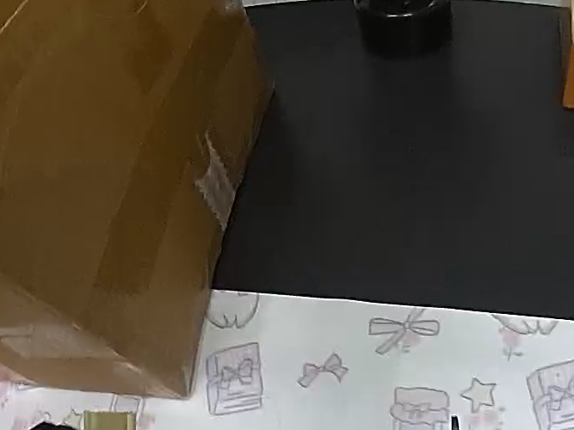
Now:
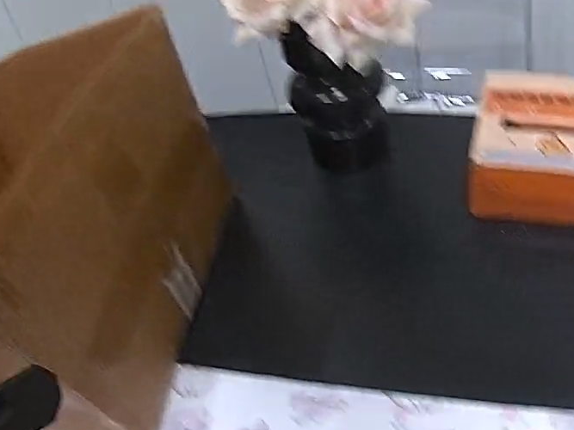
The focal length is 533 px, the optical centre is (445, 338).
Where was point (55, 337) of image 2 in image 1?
[54, 254]
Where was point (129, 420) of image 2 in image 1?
[155, 362]
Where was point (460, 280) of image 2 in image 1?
[562, 179]
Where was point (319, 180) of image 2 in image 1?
[373, 67]
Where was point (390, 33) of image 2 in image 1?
out of view
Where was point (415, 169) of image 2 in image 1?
[487, 57]
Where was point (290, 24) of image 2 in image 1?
out of view
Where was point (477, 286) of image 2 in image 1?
out of view
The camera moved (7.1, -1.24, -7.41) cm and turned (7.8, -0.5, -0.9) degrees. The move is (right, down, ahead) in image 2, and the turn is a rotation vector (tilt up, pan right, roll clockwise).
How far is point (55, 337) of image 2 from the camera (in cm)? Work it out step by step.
Same point in image 1: (54, 254)
Lens distortion: too large to triangulate
Depth ≈ 25.0 cm
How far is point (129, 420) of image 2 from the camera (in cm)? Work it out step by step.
Same point in image 1: (155, 362)
Lens distortion: too large to triangulate
Depth ≈ 32.9 cm
